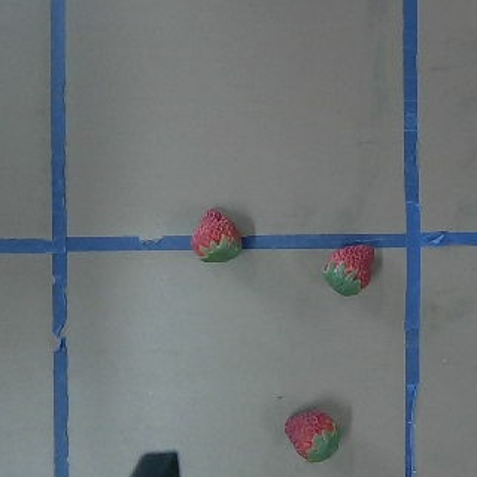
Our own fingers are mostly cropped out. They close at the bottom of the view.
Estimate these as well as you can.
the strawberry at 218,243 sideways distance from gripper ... left by 3.6 inches
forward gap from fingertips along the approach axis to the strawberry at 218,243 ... 11.4 inches
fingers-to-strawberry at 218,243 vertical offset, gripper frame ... up by 0.4 inches
